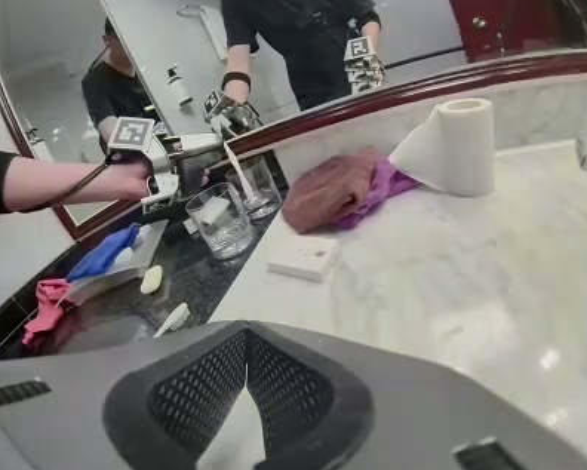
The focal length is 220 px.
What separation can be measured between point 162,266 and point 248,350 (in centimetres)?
35.0

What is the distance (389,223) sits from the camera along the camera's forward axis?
0.881 ft

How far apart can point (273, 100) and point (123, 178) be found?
5.378 ft

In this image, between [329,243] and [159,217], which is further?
[159,217]

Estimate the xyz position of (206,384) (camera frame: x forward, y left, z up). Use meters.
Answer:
(0.073, 0.030, -0.058)

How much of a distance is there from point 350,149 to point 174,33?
1100 millimetres

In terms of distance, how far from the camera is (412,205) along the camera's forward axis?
27.7 centimetres

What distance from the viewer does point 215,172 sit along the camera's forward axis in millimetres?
469

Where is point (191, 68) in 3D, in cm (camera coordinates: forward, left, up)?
(82.0, 46.4, 80.0)

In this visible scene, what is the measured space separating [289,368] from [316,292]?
0.148m

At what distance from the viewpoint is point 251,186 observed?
36.9 cm

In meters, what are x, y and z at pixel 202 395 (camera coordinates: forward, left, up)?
(0.070, 0.031, -0.061)

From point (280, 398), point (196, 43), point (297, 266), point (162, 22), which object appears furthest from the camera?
point (196, 43)

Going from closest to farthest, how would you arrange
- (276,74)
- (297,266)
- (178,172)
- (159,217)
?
(297,266) → (178,172) → (159,217) → (276,74)

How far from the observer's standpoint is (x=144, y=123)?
27.6cm

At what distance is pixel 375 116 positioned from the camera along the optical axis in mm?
306

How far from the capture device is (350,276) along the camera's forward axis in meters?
0.228

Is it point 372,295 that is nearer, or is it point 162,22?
point 372,295

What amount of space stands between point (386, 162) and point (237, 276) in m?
0.238

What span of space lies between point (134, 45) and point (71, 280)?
892mm

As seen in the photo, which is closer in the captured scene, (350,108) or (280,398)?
(280,398)

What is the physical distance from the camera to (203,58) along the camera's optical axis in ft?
2.910

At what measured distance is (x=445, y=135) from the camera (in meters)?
0.226
